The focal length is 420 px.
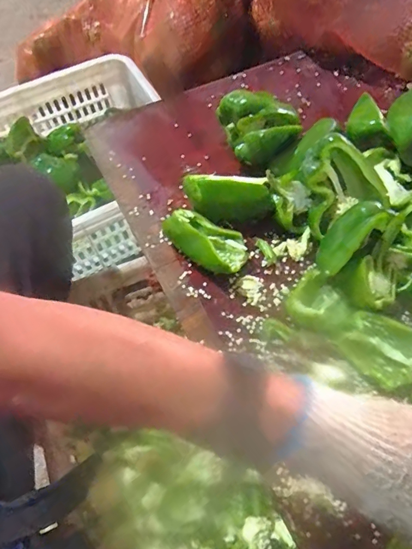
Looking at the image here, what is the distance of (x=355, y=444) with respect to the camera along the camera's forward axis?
22.1 cm

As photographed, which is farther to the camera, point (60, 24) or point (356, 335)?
point (60, 24)

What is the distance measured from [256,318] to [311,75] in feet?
1.378

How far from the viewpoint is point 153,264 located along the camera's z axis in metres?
0.503

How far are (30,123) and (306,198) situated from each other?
23.24 inches

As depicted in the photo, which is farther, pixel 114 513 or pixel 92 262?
pixel 92 262

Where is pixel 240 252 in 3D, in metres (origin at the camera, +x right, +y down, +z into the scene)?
(0.041, -0.026, 0.489)

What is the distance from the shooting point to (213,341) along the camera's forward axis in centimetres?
45.4

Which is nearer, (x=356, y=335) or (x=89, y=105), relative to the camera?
(x=356, y=335)

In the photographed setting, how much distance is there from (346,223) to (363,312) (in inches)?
3.73

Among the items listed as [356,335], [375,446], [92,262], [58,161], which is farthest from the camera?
[58,161]

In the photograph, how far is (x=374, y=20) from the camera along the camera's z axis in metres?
0.610

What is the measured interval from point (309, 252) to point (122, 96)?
615 millimetres

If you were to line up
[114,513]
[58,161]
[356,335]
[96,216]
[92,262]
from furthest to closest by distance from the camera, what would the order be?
[58,161] > [92,262] > [96,216] > [114,513] > [356,335]

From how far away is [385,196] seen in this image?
450 mm

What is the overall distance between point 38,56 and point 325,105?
777 mm

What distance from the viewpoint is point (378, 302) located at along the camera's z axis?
1.411 feet

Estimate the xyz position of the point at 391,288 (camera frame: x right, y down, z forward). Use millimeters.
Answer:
(196, 15, 441)

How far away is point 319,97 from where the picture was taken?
2.039ft

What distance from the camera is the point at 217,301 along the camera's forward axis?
47.3 centimetres

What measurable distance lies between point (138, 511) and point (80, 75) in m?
0.765

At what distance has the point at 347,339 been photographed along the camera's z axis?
1.397 ft

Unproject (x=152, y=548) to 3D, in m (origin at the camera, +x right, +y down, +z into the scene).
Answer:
(-0.059, 0.304, 0.463)
